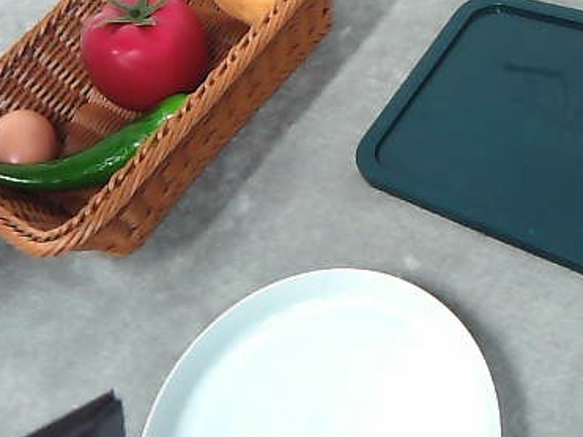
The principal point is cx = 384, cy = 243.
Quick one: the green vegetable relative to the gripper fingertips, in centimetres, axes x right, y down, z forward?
(-18.8, -8.0, 33.5)
